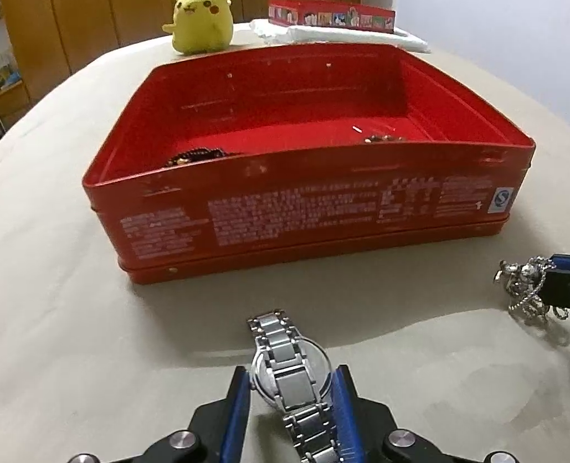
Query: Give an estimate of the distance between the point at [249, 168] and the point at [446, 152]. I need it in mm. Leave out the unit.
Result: 92
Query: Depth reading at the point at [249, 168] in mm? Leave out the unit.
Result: 140
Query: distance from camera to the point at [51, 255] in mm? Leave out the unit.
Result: 199
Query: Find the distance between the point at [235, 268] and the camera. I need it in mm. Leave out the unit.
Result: 178
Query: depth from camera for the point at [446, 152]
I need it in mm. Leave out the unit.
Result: 147
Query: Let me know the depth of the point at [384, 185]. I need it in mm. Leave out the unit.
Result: 157
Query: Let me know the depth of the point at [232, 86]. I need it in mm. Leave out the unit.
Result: 320
